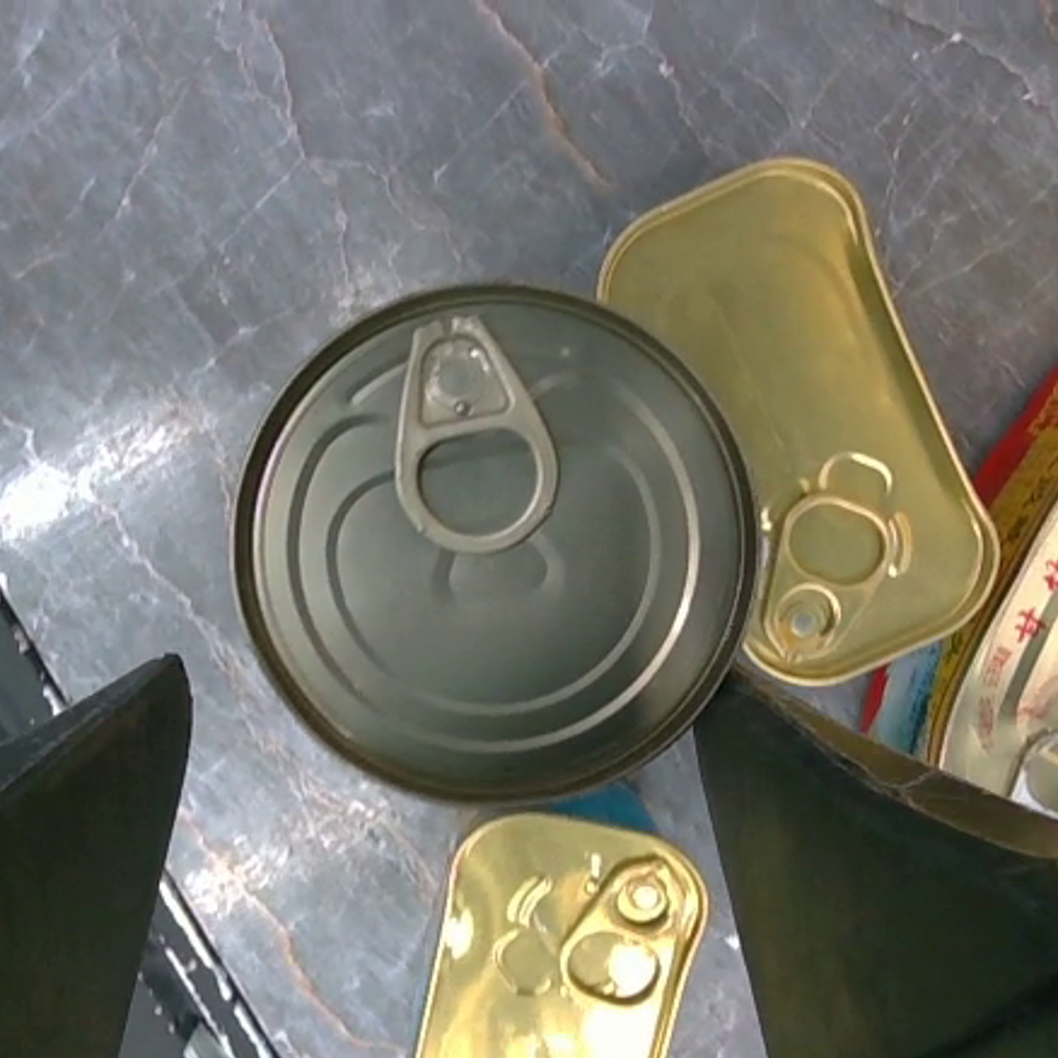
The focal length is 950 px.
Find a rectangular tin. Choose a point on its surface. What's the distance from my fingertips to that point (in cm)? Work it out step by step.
Where the fingertips would meet: pixel (437, 689), depth ≈ 14.9 cm
Rectangular tin: pixel (576, 919), depth ≈ 19.9 cm
Forward = object depth - fingertip depth = 19.9 - 14.9 = 5.0 cm
Right of the fingertips ≈ 2.9 cm
Down from the fingertips ≈ 5.4 cm
Straight-line distance = sqrt(forward^2 + right^2 + down^2) = sqrt(5.0^2 + 2.9^2 + 5.4^2) = 7.9 cm
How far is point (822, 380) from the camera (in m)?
0.186
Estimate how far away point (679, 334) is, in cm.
18.6
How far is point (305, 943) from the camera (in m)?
0.253
